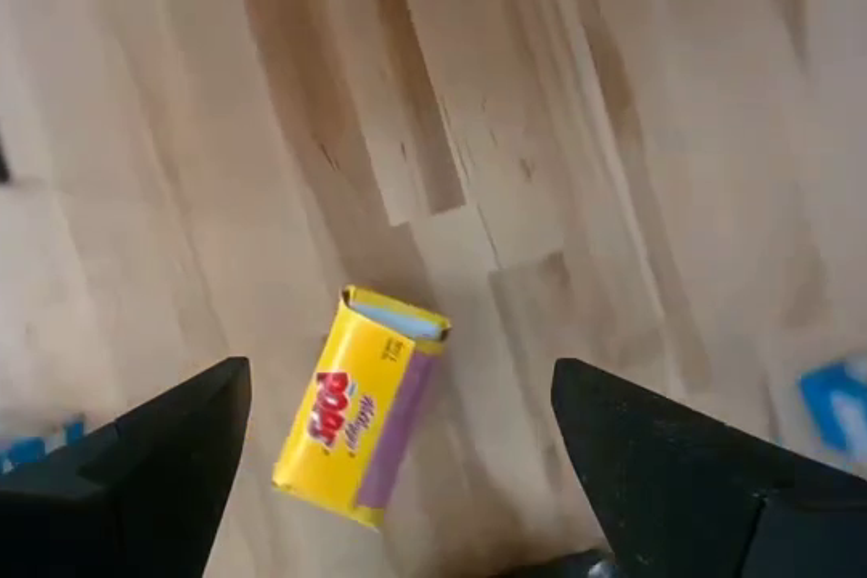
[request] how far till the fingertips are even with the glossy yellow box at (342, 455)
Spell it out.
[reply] Five centimetres.
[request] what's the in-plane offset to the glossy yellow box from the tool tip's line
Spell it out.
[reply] Left by two centimetres / down by six centimetres.
